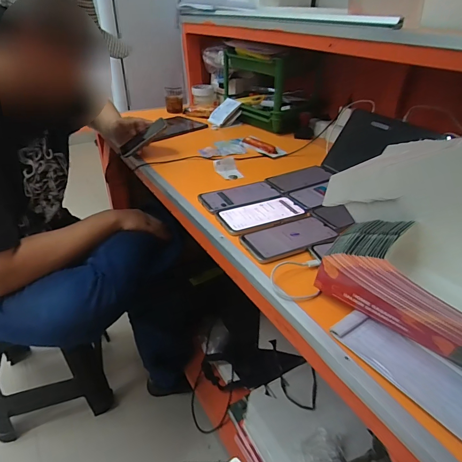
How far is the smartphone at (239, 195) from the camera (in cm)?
73.6
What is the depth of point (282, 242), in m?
0.60
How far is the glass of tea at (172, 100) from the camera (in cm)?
131.6
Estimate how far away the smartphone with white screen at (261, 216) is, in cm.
66.4
